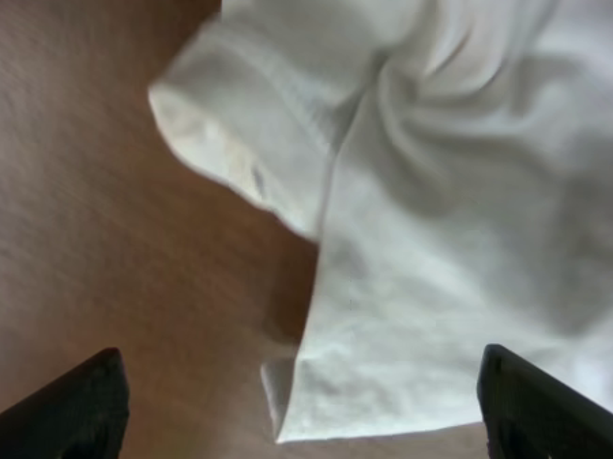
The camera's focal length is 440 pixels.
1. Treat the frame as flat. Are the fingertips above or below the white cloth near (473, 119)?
Below.
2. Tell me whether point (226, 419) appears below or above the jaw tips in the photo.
Below.
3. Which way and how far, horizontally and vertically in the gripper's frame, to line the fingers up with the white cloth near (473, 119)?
0.050 meters to the right, 0.041 meters up.
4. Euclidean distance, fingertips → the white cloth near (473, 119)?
Approx. 0.086 meters.
